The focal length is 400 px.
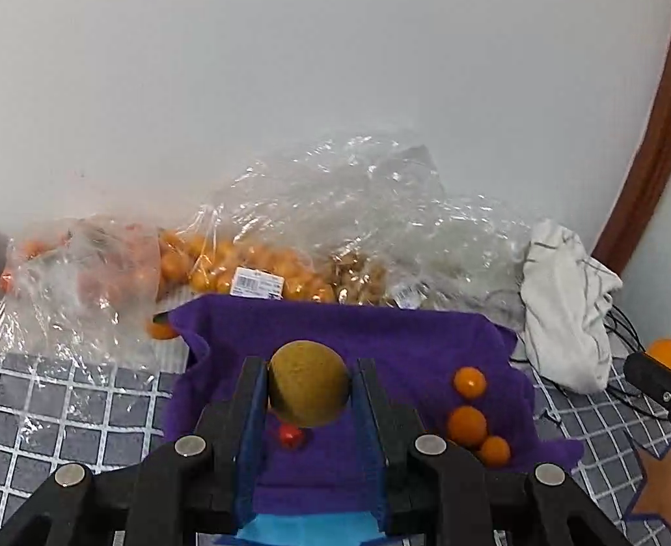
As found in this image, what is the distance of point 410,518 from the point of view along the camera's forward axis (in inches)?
2.65

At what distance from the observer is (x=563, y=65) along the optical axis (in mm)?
444

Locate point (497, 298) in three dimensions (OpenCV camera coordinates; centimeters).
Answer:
(23.0, 3.6, 53.6)

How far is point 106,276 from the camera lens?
0.360 meters

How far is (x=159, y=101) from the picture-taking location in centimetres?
40.0

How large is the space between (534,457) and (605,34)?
0.575 m

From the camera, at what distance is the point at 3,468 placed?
0.225m

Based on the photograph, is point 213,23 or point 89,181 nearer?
point 213,23

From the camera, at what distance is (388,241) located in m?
0.496

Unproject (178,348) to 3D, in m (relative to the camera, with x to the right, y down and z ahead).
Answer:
(-0.160, 0.079, 0.385)

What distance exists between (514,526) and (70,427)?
14.02 inches

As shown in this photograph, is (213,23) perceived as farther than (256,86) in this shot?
No

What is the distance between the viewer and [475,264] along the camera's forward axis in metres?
0.536

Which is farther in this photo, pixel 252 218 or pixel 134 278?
pixel 252 218

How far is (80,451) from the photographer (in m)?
0.268

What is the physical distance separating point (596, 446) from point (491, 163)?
0.402 meters

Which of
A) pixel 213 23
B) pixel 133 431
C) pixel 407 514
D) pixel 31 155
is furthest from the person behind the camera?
pixel 31 155

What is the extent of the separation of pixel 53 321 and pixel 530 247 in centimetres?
65.5

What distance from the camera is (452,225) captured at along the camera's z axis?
1.622 feet

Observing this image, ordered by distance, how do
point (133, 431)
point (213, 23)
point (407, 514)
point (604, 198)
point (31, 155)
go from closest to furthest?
point (407, 514) → point (133, 431) → point (213, 23) → point (31, 155) → point (604, 198)

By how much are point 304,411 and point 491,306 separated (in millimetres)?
464

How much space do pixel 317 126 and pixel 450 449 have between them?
438 mm

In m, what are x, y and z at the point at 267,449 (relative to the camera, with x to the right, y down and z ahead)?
(-0.056, 0.151, 0.316)
